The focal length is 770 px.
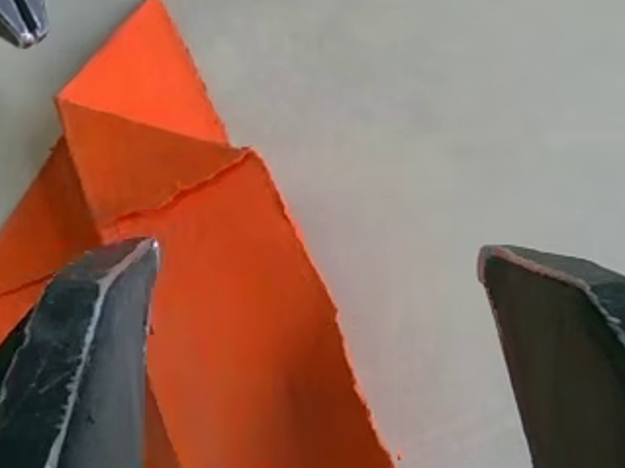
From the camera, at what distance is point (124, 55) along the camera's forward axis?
177mm

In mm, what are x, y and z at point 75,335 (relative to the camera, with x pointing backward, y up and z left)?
(-72, -10, 22)

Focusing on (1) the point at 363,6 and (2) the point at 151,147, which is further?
(1) the point at 363,6

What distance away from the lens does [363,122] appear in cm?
17.7

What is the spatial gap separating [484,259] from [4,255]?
103 millimetres

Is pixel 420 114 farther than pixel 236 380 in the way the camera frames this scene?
Yes

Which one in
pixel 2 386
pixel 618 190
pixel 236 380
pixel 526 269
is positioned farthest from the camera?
pixel 618 190

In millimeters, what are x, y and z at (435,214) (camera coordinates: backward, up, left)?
(-166, 4, -26)

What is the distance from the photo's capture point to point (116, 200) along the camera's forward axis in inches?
6.02

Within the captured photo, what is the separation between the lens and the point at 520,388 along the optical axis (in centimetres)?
10.6

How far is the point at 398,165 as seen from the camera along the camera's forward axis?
0.171m

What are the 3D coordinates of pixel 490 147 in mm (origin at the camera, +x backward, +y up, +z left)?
(-173, 20, -40)

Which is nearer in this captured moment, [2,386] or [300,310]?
[2,386]

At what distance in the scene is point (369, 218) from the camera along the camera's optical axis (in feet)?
0.543

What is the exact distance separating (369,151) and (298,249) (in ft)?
0.120

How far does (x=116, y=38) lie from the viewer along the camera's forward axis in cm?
17.8

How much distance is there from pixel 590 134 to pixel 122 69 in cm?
10.8

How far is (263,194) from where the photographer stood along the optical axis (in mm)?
150

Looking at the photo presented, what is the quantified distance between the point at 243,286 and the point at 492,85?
7.9 centimetres

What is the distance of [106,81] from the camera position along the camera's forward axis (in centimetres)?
17.0

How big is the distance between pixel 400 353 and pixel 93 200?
68 millimetres

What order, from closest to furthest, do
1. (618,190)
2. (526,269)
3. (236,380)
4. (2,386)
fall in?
(2,386) < (526,269) < (236,380) < (618,190)
